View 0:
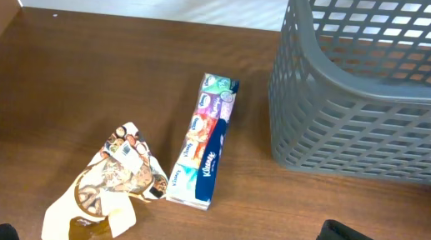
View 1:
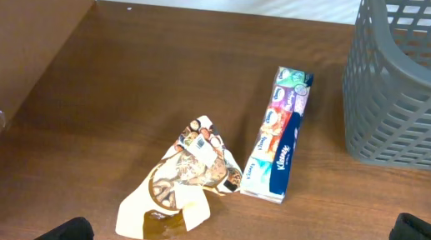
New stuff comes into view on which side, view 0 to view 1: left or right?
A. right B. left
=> B
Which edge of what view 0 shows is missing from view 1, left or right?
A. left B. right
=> B
